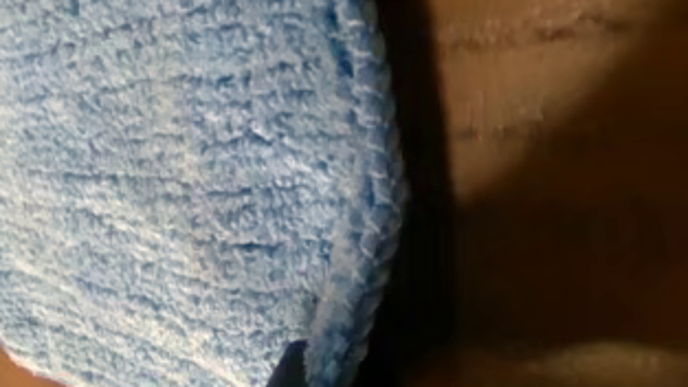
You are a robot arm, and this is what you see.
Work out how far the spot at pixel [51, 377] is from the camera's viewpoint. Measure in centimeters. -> Roughly 17.6 cm.
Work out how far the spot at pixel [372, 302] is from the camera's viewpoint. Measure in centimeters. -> Roughly 7.9 cm.
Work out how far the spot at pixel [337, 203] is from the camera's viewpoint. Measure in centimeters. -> Roughly 7.8 cm.
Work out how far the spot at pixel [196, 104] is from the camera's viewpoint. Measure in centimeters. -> Roughly 8.8 cm.
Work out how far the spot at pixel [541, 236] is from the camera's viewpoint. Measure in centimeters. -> Roughly 6.8 cm.
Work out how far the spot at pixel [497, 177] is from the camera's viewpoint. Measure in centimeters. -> Roughly 6.8 cm.
